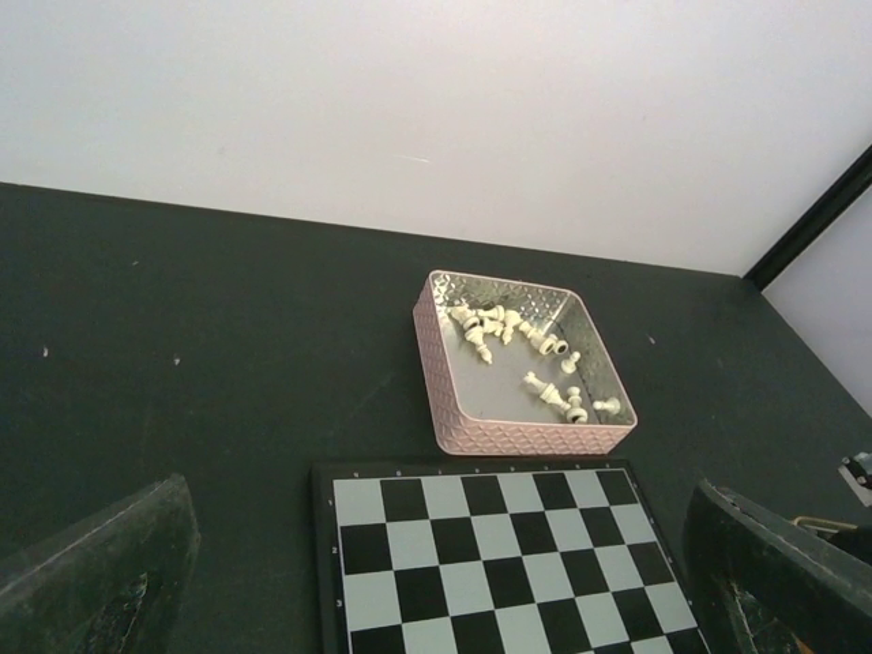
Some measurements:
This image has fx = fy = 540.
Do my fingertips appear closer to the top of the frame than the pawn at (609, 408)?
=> No.
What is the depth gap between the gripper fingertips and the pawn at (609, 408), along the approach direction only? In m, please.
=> 0.336 metres.
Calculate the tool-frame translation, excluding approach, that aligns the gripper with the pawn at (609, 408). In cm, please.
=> Right 15.0 centimetres, down 20.1 centimetres.
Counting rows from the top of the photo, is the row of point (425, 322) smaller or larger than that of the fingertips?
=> Smaller.
